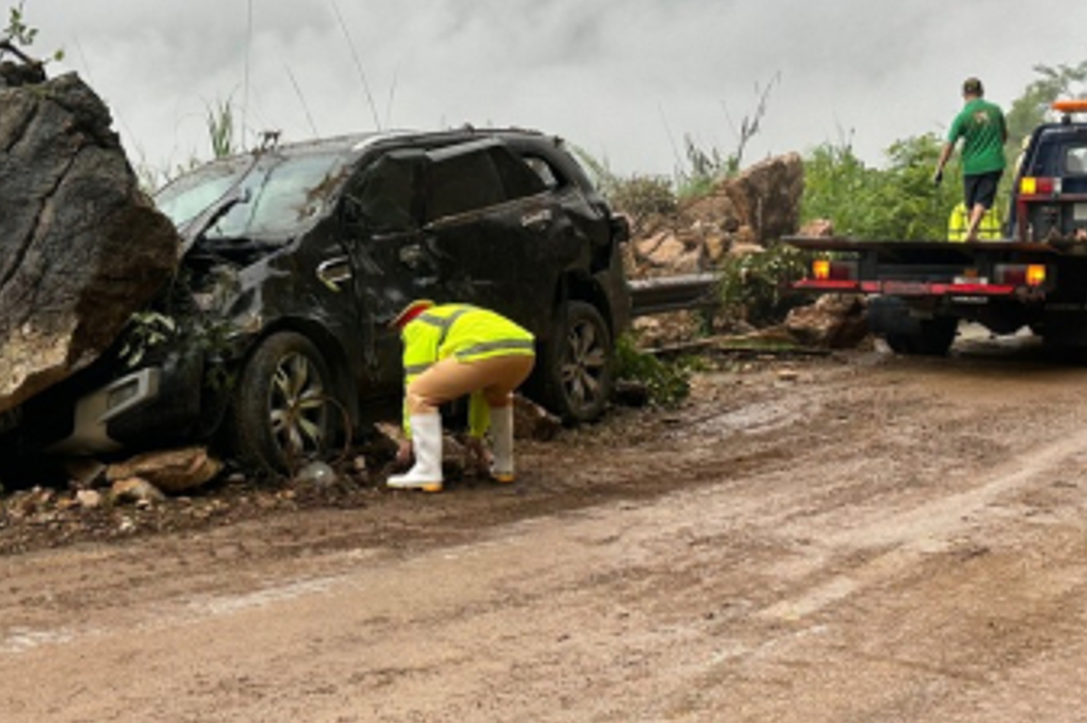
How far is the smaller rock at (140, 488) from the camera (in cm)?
759.4
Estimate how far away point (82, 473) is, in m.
7.904
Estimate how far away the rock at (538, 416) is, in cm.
964.8
